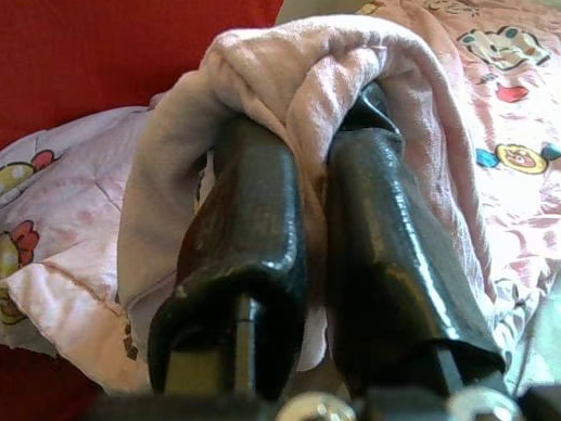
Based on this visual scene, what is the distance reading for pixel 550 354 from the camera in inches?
17.45

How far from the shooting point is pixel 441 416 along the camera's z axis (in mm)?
60

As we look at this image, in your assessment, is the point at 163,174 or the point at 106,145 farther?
the point at 106,145

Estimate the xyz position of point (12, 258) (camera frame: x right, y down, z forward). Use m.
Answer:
(-0.320, 0.057, 0.523)

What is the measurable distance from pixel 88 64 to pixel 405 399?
646mm

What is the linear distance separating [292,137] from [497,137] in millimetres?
727

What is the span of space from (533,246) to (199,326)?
0.551 metres

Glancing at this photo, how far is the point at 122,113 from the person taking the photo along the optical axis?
2.276 feet

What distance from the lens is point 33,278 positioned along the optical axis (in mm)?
445

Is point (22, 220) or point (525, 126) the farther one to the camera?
point (525, 126)

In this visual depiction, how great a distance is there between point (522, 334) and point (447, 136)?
0.435 meters

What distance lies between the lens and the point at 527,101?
0.775m

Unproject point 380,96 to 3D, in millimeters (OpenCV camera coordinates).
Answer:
(21, -24, 90)

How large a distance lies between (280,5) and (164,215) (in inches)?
31.31

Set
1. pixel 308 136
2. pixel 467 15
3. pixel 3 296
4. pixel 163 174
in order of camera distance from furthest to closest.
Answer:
1. pixel 467 15
2. pixel 3 296
3. pixel 163 174
4. pixel 308 136

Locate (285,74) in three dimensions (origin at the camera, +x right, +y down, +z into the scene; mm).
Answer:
(1, -25, 78)

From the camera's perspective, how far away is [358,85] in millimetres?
80

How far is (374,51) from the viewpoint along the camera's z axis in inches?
3.38

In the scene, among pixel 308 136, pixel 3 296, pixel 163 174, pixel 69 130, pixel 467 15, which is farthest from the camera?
pixel 467 15

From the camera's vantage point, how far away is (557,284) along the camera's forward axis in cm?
50.6

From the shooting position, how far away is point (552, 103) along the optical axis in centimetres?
76.7

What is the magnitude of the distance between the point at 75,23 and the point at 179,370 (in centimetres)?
57.8

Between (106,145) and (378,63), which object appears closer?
(378,63)
